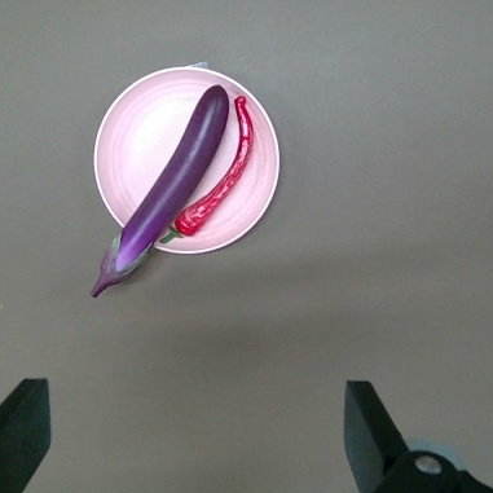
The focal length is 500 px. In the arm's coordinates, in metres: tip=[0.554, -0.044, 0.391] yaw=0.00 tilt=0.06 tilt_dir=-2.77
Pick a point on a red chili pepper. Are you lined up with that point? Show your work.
Red chili pepper: at (196, 215)
Going straight down, the gripper lands at: (241, 220)
Offset right in the picture ≈ -0.048 m
Offset up in the picture ≈ 0.007 m
Picture right, in the arm's axes = (cos(yaw), sin(yaw)) = (cos(0.00), sin(0.00)) = (1.000, 0.000)
Picture up, in the arm's axes = (-sin(yaw), cos(yaw)) = (0.000, 1.000)
Move = offset right · picture right + offset up · picture up = -0.048 · (1.000, 0.000) + 0.007 · (0.000, 1.000) = (-0.048, 0.007) m
Target = tip + move = (0.554, -0.044) + (-0.048, 0.007) = (0.506, -0.037) m
Length of the move = √((-0.048)² + 0.007²) = 0.049 m
Lined up (within 0.02 m)? 0.049 ≥ 0.02, so no
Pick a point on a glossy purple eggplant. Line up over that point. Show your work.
Glossy purple eggplant: at (190, 161)
Going straight down, the gripper lands at: (241, 220)
Offset right in the picture ≈ -0.049 m
Offset up in the picture ≈ 0.066 m
Picture right, in the arm's axes = (cos(yaw), sin(yaw)) = (cos(0.00), sin(0.00)) = (1.000, 0.000)
Picture up, in the arm's axes = (-sin(yaw), cos(yaw)) = (0.000, 1.000)
Move = offset right · picture right + offset up · picture up = -0.049 · (1.000, 0.000) + 0.066 · (0.000, 1.000) = (-0.049, 0.066) m
Target = tip + move = (0.554, -0.044) + (-0.049, 0.066) = (0.505, 0.022) m
Length of the move = √((-0.049)² + 0.066²) = 0.082 m
Already lined up (within 0.02 m)? 0.082 ≥ 0.02, so no
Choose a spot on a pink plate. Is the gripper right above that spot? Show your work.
Pink plate: at (144, 124)
Going straight down, the gripper lands at: (241, 220)
Offset right in the picture ≈ -0.104 m
Offset up in the picture ≈ 0.106 m
Picture right, in the arm's axes = (cos(yaw), sin(yaw)) = (cos(0.00), sin(0.00)) = (1.000, 0.000)
Picture up, in the arm's axes = (-sin(yaw), cos(yaw)) = (0.000, 1.000)
Move = offset right · picture right + offset up · picture up = -0.104 · (1.000, 0.000) + 0.106 · (0.000, 1.000) = (-0.104, 0.106) m
Target = tip + move = (0.554, -0.044) + (-0.104, 0.106) = (0.450, 0.062) m
Length of the move = √((-0.104)² + 0.106²) = 0.148 m
Lined up (within 0.02 m)? 0.148 ≥ 0.02, so no
